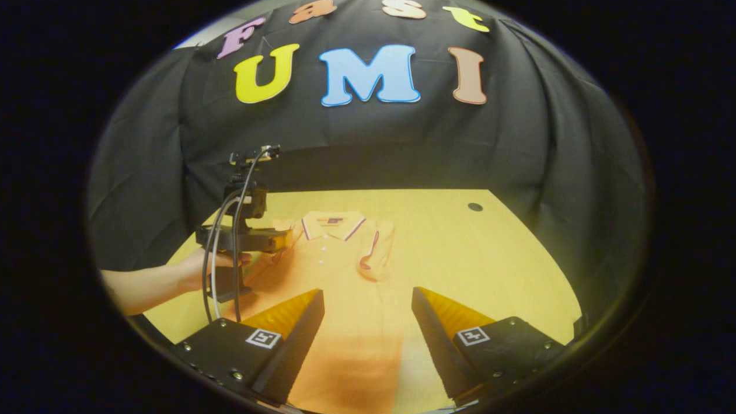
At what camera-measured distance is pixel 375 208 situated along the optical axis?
0.567 metres

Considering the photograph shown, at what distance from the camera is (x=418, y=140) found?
59.9 centimetres

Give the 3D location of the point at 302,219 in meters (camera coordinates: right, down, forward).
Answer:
(-0.188, 0.041, 0.507)

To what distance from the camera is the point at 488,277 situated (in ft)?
0.992

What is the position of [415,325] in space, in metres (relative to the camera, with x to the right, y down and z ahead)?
(0.077, 0.215, 0.235)

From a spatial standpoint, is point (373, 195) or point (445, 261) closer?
point (445, 261)

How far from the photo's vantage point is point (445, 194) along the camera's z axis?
2.077 feet

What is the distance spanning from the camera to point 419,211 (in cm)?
54.0

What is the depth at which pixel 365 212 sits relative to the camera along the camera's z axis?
55.1cm

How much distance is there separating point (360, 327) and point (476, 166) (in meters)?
0.712

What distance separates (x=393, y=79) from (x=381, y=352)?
79.4 cm

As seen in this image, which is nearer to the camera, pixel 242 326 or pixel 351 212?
pixel 242 326

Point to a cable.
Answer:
(212, 265)

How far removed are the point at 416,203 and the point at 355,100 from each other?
0.448 m

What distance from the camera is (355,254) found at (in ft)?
1.282

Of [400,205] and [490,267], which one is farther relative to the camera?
[400,205]

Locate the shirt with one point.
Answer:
(344, 265)

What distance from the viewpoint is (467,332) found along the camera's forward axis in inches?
2.46

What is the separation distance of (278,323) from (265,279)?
0.297m
